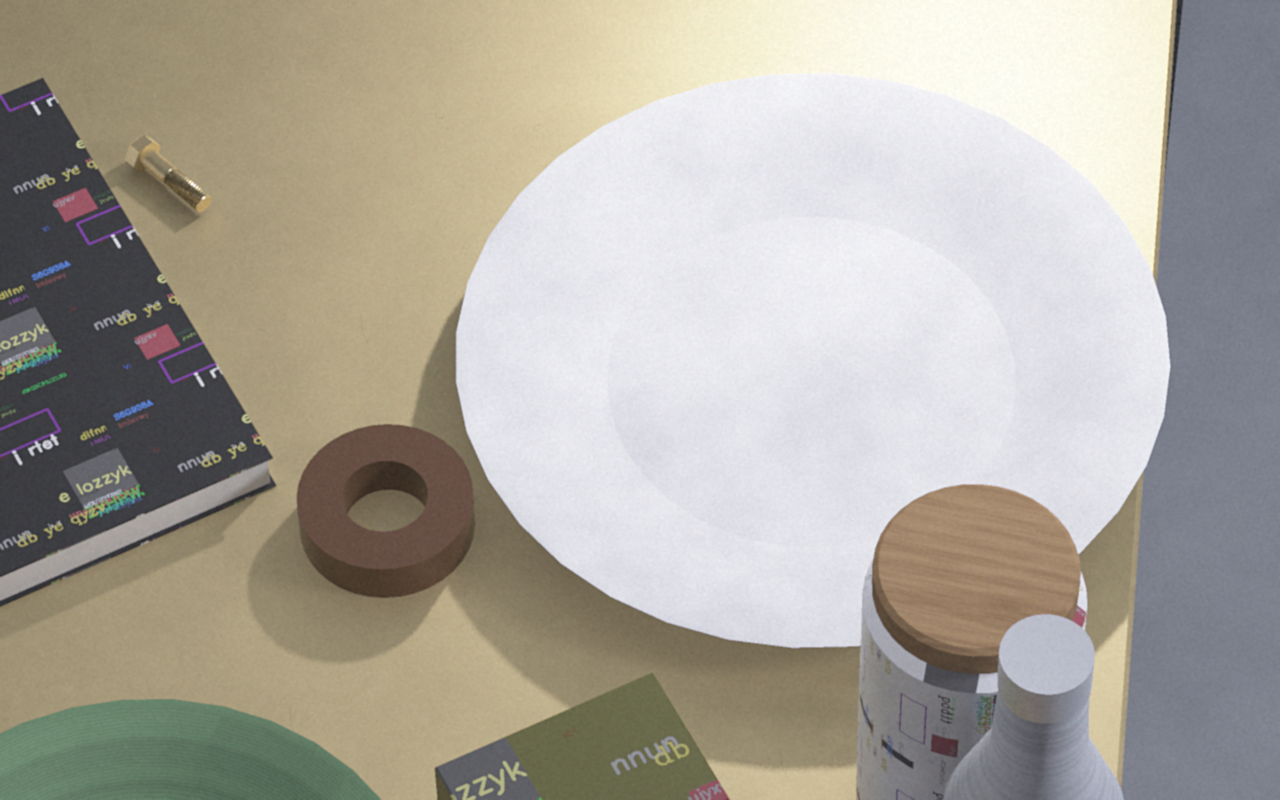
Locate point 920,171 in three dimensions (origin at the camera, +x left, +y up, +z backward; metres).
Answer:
(-0.109, 0.089, -2.046)

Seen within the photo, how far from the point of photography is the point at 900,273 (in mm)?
2027

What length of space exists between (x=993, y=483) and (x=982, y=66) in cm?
20.7

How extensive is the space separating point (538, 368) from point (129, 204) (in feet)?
0.609

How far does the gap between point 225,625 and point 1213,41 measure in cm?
130.7

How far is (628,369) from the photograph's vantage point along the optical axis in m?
2.002

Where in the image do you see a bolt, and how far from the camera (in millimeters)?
(165,172), 2054 millimeters

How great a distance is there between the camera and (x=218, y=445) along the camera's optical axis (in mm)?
1966

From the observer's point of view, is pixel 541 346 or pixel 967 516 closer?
pixel 967 516

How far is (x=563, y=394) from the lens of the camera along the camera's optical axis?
6.526 ft

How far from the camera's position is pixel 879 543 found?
1773 millimetres

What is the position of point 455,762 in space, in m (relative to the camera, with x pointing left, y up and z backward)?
(0.066, -0.129, -1.870)

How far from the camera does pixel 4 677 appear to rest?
1.929 m

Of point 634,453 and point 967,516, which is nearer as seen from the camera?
point 967,516

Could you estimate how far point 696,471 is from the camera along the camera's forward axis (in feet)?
6.474

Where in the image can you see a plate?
(801, 344)

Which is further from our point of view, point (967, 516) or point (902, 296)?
point (902, 296)

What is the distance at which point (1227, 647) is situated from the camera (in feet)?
9.397

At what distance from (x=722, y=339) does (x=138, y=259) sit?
226 millimetres
